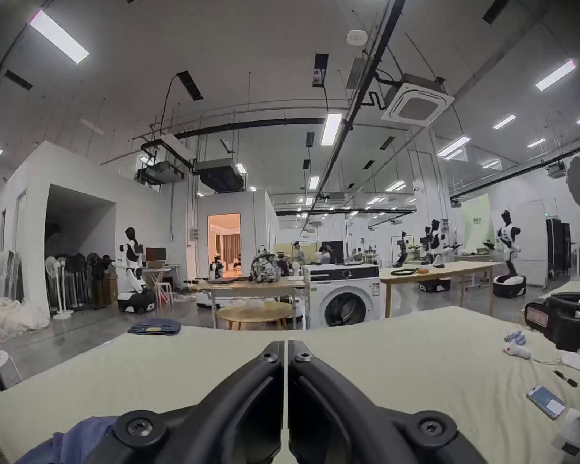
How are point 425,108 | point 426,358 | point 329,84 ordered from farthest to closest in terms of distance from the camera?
1. point 329,84
2. point 425,108
3. point 426,358

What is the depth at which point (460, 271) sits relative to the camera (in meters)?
1.566

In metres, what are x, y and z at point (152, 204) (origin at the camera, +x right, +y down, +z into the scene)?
(-4.005, -0.873, 5.208)

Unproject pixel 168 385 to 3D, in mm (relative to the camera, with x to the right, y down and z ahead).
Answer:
(-380, 470, 450)

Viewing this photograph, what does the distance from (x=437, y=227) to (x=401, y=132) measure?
4.661 meters

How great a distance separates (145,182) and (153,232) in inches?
65.47

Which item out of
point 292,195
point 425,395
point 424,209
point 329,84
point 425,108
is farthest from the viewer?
point 292,195

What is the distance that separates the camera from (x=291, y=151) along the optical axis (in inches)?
326.58

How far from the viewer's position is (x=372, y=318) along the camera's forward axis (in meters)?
1.551

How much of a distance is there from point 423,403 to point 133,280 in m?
4.074

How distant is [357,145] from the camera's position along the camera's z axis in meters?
7.787

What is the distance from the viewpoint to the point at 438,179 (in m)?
5.903

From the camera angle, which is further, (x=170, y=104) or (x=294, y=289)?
(x=170, y=104)

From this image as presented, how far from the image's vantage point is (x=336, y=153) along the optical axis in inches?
215.16

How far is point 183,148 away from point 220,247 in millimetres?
3527

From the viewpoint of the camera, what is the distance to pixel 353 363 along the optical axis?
2.082 feet

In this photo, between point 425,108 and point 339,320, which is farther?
point 425,108

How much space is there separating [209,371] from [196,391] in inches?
5.12

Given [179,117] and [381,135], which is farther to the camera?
[381,135]

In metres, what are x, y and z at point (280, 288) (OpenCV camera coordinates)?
(-0.079, 0.458, 1.638)

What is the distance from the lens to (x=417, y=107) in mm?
2709

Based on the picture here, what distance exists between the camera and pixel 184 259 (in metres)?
5.637

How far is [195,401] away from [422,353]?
80.5cm
